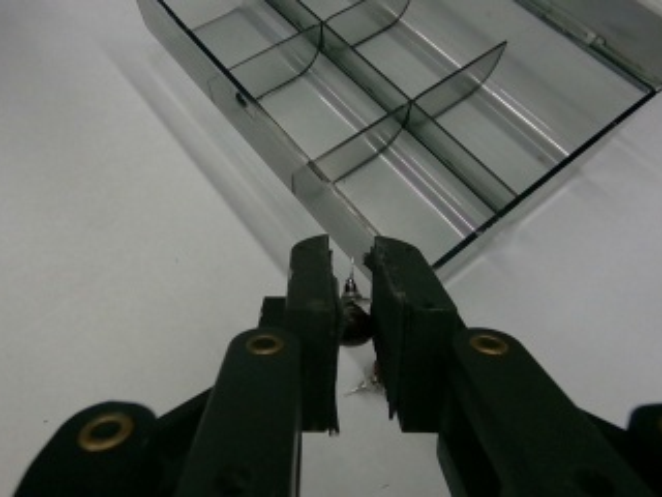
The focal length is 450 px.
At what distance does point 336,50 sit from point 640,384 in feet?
0.630

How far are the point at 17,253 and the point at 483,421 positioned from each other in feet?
0.612

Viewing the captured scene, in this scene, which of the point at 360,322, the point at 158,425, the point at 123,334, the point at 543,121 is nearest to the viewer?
the point at 158,425

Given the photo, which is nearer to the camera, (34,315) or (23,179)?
(34,315)

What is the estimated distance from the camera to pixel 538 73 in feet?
0.754

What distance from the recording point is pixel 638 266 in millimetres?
189

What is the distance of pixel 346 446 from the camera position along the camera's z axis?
15.2 cm

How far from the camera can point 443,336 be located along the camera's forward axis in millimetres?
76

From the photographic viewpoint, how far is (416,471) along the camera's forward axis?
0.150 meters

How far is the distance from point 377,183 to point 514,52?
0.365 feet

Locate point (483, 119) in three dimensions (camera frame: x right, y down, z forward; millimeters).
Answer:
(72, -62, 216)

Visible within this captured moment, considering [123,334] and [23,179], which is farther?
[23,179]

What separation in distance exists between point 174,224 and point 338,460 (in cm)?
11.1

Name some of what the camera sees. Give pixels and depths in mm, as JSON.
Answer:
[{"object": "white table sheet", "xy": [32, 257], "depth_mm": 174}]

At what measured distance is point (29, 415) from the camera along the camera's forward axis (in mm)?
149

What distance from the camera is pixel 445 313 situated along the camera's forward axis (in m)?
0.076

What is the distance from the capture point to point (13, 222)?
0.180m

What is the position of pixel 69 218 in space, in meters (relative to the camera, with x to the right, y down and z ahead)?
(-0.110, -0.013, 0.183)
